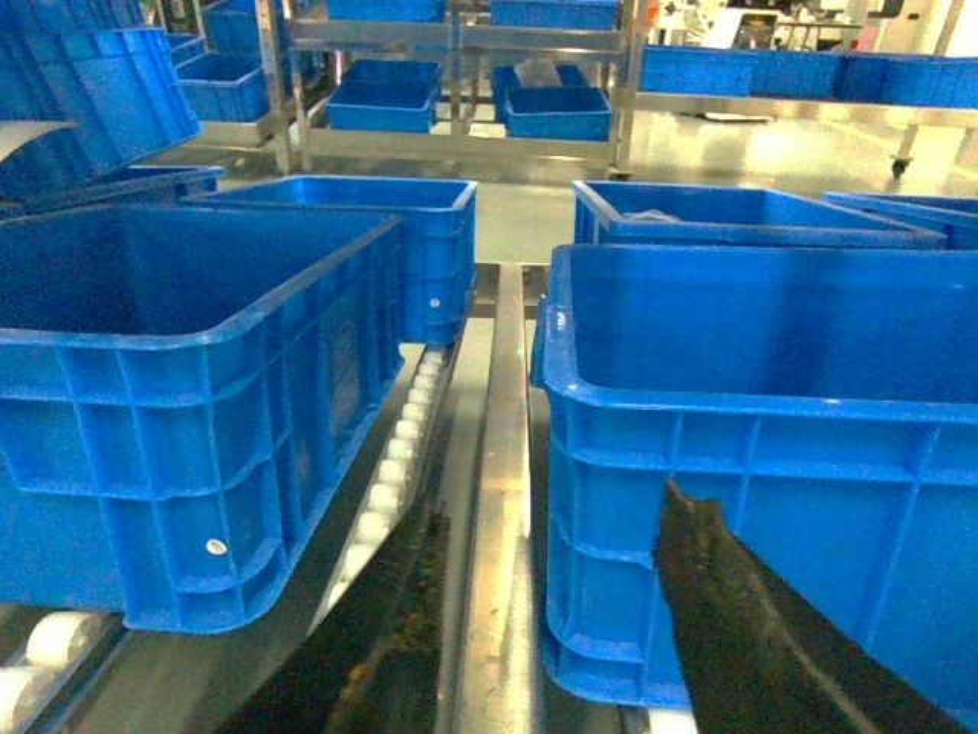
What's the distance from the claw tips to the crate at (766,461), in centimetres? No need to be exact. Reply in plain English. The Euclidean distance from the gripper fingertips to the crate at (766,461) is 17 centimetres.
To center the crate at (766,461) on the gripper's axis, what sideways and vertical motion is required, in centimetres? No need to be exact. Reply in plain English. The sideways and vertical offset from the gripper's axis to the crate at (766,461) is 9 centimetres right and 8 centimetres down.
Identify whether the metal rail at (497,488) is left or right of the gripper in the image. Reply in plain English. Relative to the end effector, the metal rail at (497,488) falls on the left.
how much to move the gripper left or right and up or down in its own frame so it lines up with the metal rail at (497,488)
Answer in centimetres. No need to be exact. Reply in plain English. To center the metal rail at (497,488) on the tool axis, the gripper moves 1 centimetre to the left and 22 centimetres down.
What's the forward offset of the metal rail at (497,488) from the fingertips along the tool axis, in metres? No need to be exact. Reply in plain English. The axial distance from the jaws to the metal rail at (497,488) is 0.27 metres.
